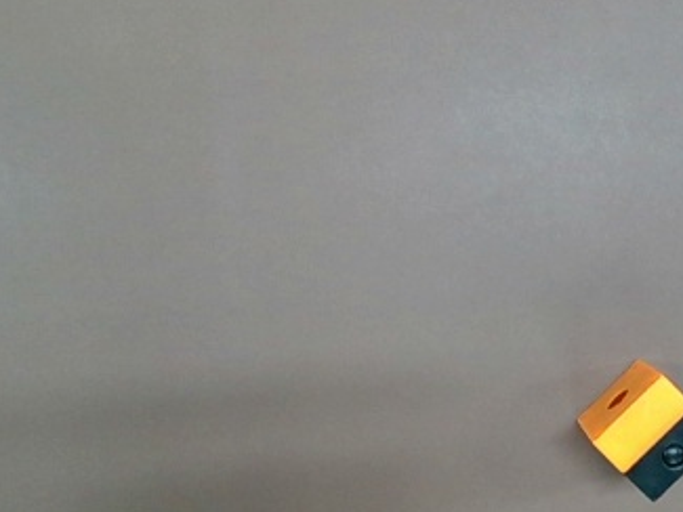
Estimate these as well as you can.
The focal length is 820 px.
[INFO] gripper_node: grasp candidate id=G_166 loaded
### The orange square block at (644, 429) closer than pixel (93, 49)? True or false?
True.

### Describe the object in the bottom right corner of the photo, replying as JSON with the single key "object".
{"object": "a small orange and black block-shaped item"}

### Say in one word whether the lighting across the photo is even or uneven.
Uneven

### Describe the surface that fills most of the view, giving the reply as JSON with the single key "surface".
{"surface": "plain, smooth grey surface"}

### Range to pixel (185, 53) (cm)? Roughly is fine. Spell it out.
Sixty-seven centimetres.

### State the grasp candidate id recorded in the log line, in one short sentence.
The grasp candidate id is G_166.

